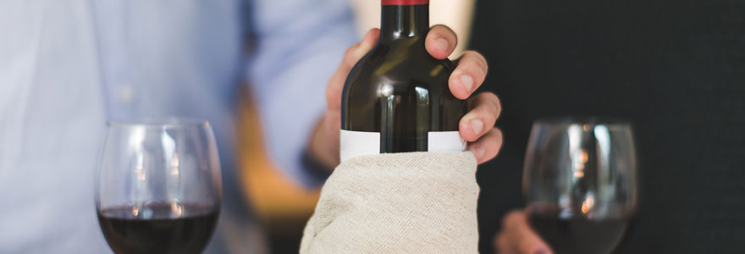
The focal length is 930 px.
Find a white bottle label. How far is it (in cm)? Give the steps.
Location: (372, 143)
Edges: (340, 145), (464, 140)
Apparent span = √((464 − 340)² + (145 − 140)²) = 124 px
Actual span ≈ 7.4 cm
Depth = focal length × actual span ÷ apparent span = 930 × 7.4 ÷ 124 = 55.5 cm
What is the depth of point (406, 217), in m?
0.53
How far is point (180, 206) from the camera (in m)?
0.58
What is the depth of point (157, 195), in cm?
57.8
